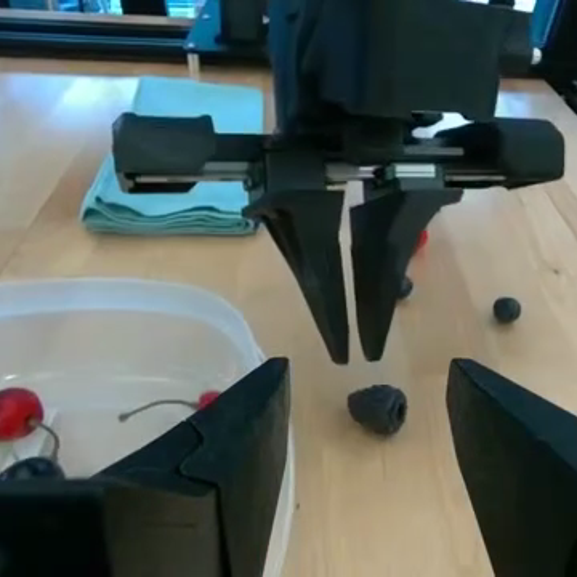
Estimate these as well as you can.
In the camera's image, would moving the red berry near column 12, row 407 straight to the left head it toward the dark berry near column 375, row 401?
No.
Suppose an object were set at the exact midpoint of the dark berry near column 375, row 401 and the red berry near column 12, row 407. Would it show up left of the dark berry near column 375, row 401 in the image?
Yes.
